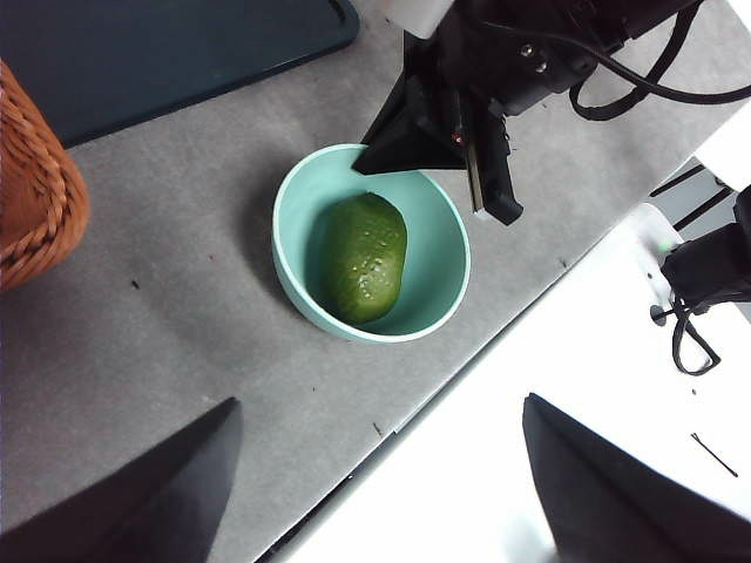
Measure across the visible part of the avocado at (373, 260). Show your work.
True size: about 5.1 cm
Endpoints: (320, 253), (403, 264)
Size in the image = sqrt((403 - 320)^2 + (264 - 253)^2) = 84 px
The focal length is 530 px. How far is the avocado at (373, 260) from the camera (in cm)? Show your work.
Distance = focal length * true size / size in the image = 530 * 5.1 / 84 = 32.2 cm
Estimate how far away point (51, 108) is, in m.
0.29
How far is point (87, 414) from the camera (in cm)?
25.5
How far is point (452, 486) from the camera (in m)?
0.33
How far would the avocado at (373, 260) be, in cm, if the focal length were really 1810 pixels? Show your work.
Distance = focal length * true size / size in the image = 1810 * 5.1 / 84 = 109.9 cm
